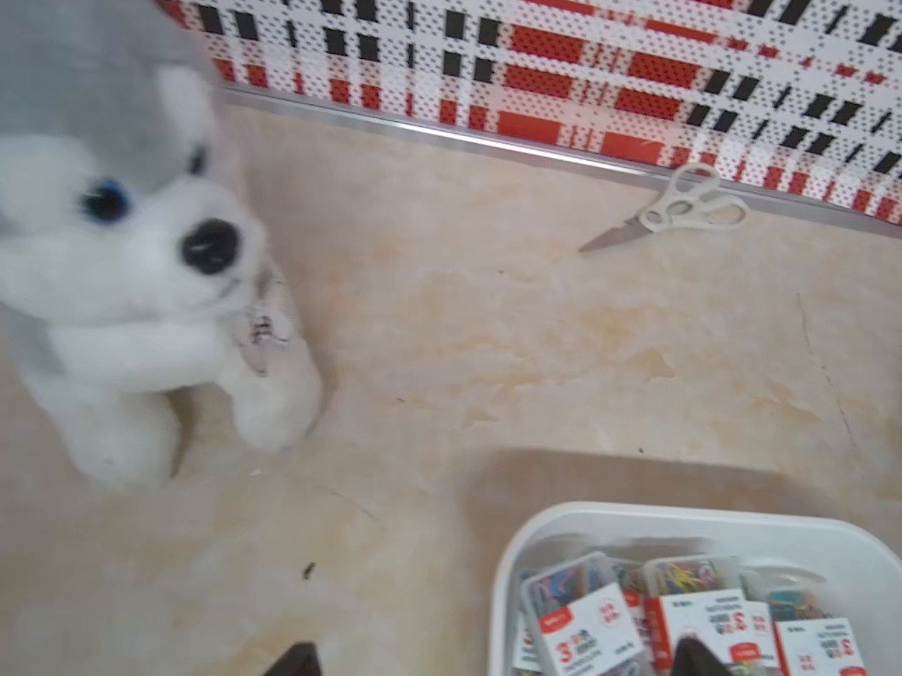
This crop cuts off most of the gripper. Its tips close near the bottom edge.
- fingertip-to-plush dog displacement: 131 millimeters to the left / 95 millimeters up / 88 millimeters forward
